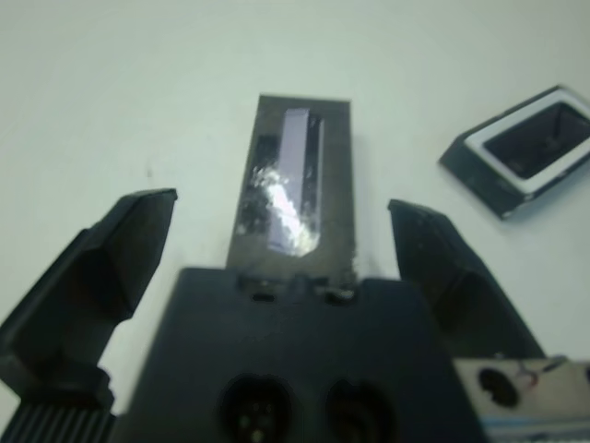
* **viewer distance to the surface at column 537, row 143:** 15 centimeters
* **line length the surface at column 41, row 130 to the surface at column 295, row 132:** 18 centimeters
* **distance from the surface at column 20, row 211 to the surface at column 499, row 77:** 34 centimeters
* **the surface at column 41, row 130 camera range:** 19 centimeters
